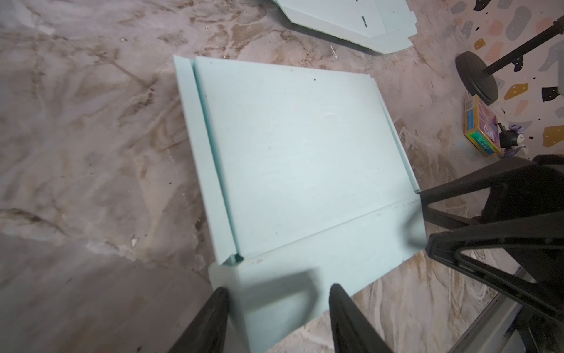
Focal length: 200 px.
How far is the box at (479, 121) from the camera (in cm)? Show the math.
True size ≈ 9.9 cm
Endpoints: (477, 95), (483, 154)
Size in pixels = √((483 − 477)² + (154 − 95)²) = 59 px
Distance from the camera = focal length × true size / size in pixels = 200 × 9.9 / 59 = 33.6 cm
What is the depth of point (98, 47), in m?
0.127
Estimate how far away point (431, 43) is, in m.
0.373
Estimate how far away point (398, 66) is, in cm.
29.3
